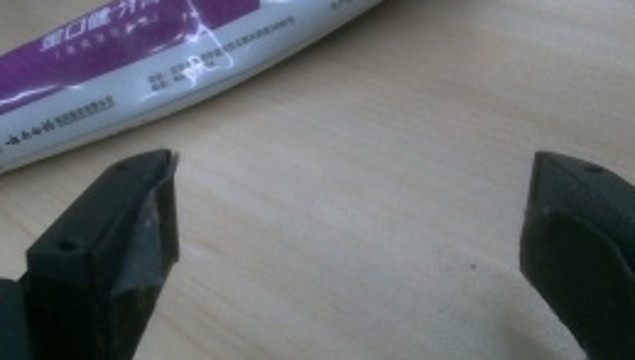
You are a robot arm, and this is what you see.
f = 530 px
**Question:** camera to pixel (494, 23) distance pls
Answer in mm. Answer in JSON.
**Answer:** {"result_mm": 160}

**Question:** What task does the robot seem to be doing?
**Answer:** Possibly reaching to pick up a tube

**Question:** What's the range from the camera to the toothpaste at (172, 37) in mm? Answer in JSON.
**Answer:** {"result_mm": 151}

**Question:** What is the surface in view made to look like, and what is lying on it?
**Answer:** A white and purple tube is lying on a light wood-grain surface.

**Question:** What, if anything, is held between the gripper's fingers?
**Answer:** The gripper is open and holding nothing.

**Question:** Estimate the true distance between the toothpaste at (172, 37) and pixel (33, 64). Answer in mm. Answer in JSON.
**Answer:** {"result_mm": 40}

